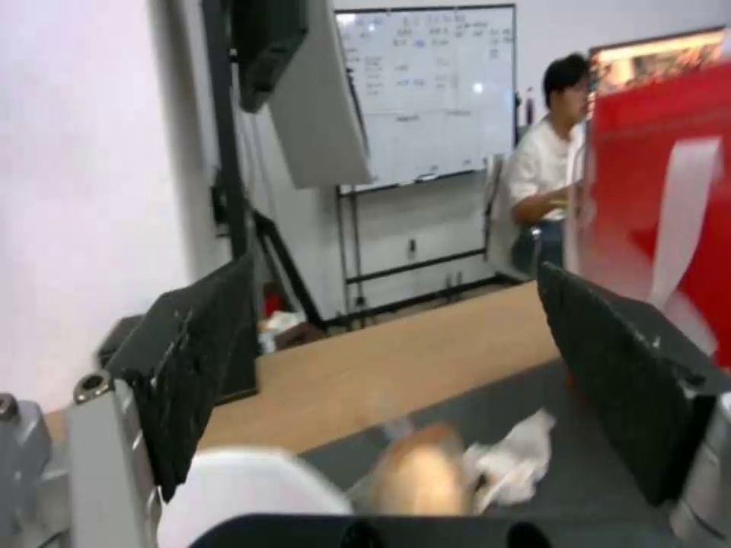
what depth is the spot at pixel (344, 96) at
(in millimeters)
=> 1579 millimeters
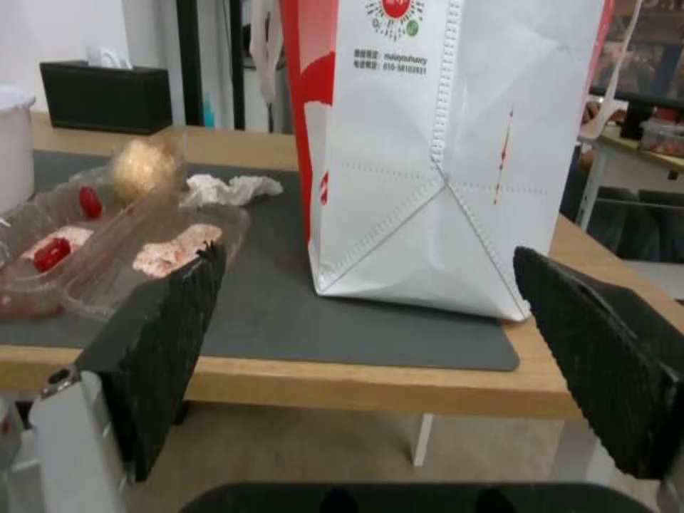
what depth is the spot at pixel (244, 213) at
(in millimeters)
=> 438 millimeters
